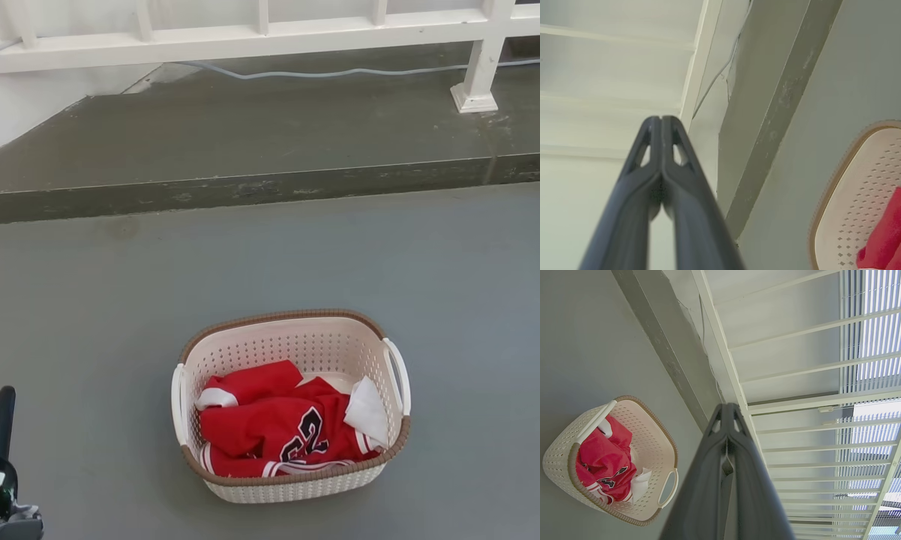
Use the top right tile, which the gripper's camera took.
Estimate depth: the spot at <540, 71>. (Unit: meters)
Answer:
0.968 meters
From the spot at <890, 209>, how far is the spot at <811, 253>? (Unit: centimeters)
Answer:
13.8 centimeters
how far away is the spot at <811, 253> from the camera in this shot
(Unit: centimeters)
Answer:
57.5 centimeters
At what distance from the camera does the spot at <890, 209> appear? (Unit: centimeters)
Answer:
55.1 centimeters
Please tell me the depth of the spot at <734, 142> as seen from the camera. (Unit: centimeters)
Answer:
106.1 centimeters
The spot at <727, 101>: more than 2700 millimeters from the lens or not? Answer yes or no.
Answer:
no
